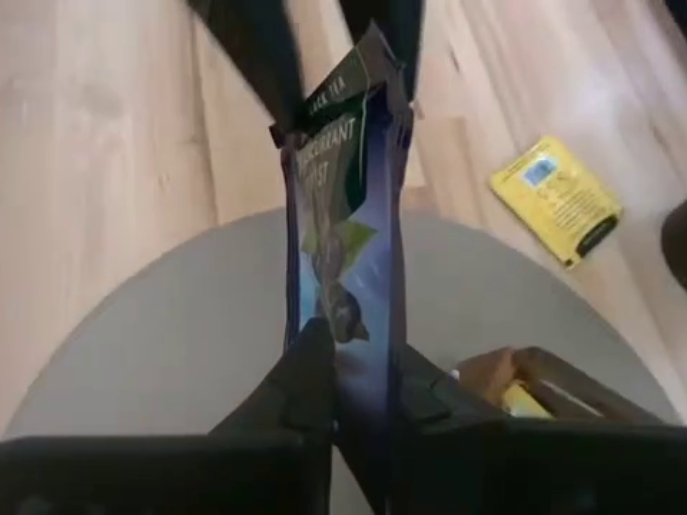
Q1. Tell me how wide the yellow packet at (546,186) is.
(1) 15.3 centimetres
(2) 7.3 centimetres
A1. (2) 7.3 centimetres

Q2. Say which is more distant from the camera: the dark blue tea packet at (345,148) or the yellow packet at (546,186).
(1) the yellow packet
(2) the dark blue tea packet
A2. (1) the yellow packet

